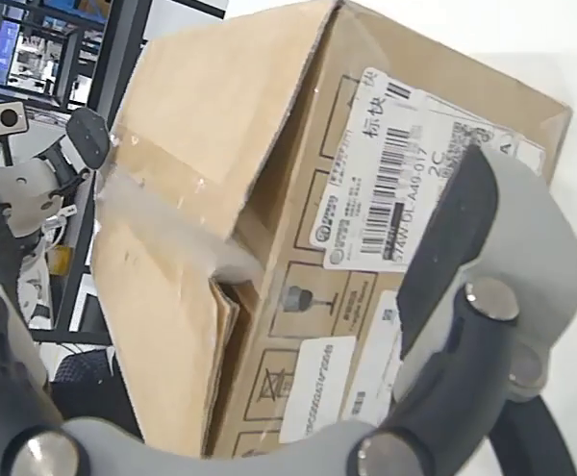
how far apart the box at (369, 190) and the spot at pixel (188, 104)
(Unit: millimetres) Tell me briefly.
Answer:
About 125 mm apart.
What is the distance between the camera and the box at (369, 190), in millimetres? Tell me briefly.
Answer:
201 mm, roughly.
distance camera the spot at pixel (418, 286)
(Unit: millimetres) Tell me briefly.
Answer:
Looks like 97 mm.
distance camera the spot at pixel (188, 104)
(Unit: millimetres) Tell me briefly.
Answer:
Close to 263 mm.
what depth is the spot at pixel (333, 288) at
(Unit: millimetres) Tell me briefly.
Answer:
About 210 mm.
Quick one: depth of the spot at pixel (180, 366), in millimetres? Answer in a sentence.
Answer:
The depth is 221 mm.
Depth comparison between the spot at pixel (436, 232) and the spot at pixel (412, 129): which is farther? Tell me briefly.
Answer:
The spot at pixel (412, 129), I'd say.
